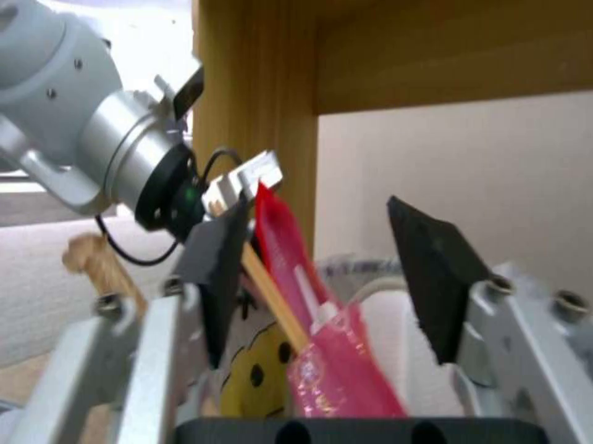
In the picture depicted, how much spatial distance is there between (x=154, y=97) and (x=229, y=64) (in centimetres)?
41.9

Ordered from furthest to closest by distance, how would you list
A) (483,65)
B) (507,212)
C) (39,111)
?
(507,212) > (483,65) > (39,111)

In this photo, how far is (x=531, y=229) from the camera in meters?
0.799

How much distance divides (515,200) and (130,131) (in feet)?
3.064

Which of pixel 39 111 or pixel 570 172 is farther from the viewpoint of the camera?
pixel 570 172

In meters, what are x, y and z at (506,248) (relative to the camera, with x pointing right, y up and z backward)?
(0.588, -0.056, -0.839)

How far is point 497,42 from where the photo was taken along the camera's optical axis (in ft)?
1.839

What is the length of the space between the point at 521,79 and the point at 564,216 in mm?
392

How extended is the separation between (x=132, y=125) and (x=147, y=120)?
13 millimetres

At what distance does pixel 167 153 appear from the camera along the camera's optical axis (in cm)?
24.7

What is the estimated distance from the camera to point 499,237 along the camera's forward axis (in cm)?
84.9

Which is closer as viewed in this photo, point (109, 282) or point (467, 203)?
point (109, 282)

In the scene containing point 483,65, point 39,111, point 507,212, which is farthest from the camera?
point 507,212

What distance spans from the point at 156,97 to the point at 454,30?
23.58 inches

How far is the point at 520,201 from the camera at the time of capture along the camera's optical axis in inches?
31.93

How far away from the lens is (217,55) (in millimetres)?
623

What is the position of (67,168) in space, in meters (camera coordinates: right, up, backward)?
(-0.197, 0.035, -0.252)

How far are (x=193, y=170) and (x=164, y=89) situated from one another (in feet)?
0.206

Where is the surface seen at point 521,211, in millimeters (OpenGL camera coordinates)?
(610, 22, -810)

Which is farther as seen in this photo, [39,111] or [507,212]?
[507,212]

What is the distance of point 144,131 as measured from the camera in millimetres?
246

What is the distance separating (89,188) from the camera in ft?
0.818

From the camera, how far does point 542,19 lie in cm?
51.7
